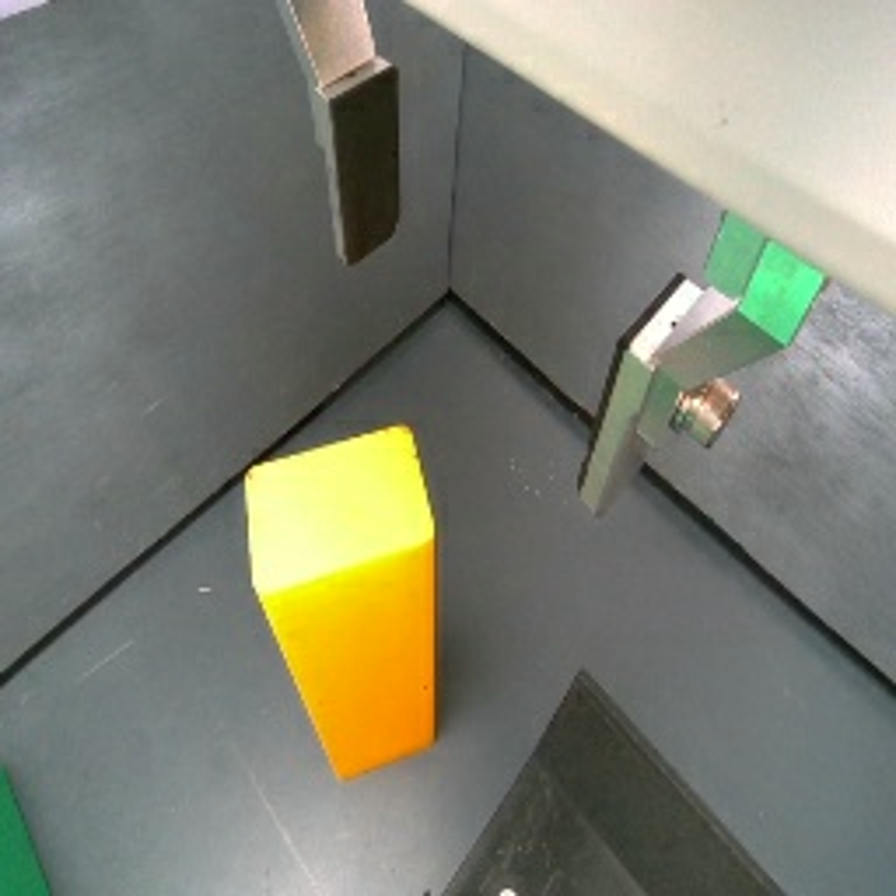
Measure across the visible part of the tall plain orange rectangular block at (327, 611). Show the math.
Physical size ≈ 4.7 cm
Edges: (269, 624), (430, 589)
Size in pixels = √((430 - 269)² + (624 - 589)²) = 165 px
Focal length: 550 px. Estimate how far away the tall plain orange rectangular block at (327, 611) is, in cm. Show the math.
Depth = focal length × physical size / size in pixels = 550 × 4.7 / 165 = 15.7 cm
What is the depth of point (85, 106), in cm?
25.7
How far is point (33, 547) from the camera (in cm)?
28.0
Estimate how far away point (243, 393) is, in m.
0.335
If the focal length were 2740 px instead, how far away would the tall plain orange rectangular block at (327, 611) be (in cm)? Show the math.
Depth = focal length × physical size / size in pixels = 2740 × 4.7 / 165 = 78.0 cm
